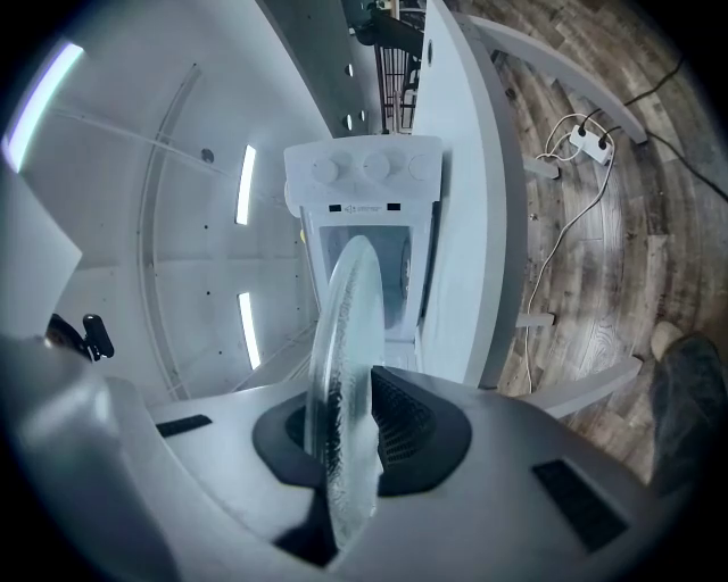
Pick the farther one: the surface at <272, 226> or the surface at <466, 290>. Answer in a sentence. Of the two, the surface at <272, 226> and the surface at <466, 290>, the farther is the surface at <272, 226>.
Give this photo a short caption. Gripper holding a clear disc near a white appliance
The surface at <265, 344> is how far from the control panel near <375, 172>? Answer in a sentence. Measured point to point, the control panel near <375, 172> and the surface at <265, 344> are 398.1 centimetres apart.
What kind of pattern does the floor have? Wood plank grain
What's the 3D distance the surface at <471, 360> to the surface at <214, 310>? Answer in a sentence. The actual distance between the surface at <471, 360> and the surface at <214, 310> is close to 324.7 centimetres.
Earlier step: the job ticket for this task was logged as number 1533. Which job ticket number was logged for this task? The job ticket was logged as number 1533.
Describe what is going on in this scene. A gripper holds a clear, textured disc that looks like a glass plate, seen edge-on. Behind it is a white appliance with knobs on top and a window in its front, next to a white panel. A wood-look floor with cables and a power strip is on the right, and bright strip lights are on the left.
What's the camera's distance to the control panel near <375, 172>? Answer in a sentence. The control panel near <375, 172> appears at a camera distance of 21.1 centimetres.
